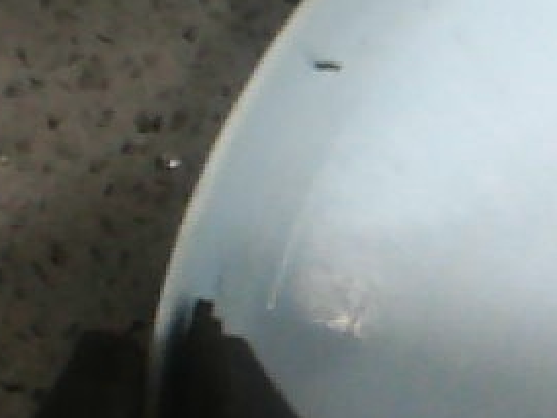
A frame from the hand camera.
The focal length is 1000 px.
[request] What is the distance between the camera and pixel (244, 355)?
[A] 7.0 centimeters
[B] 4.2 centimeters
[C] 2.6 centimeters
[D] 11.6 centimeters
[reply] D
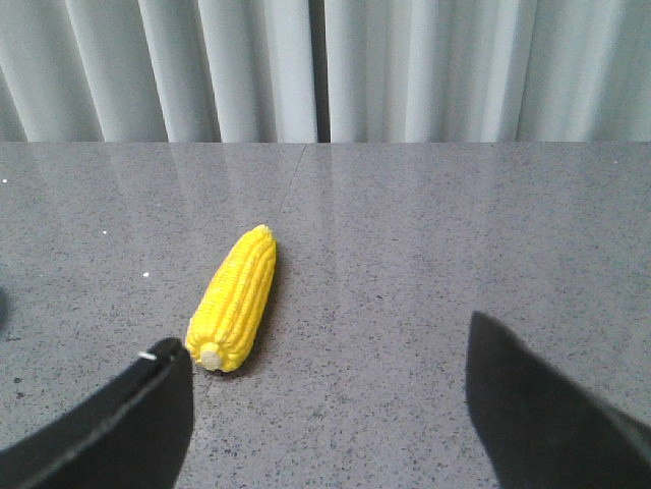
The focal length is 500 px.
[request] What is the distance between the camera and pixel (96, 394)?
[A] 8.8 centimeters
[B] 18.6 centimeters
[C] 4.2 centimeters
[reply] A
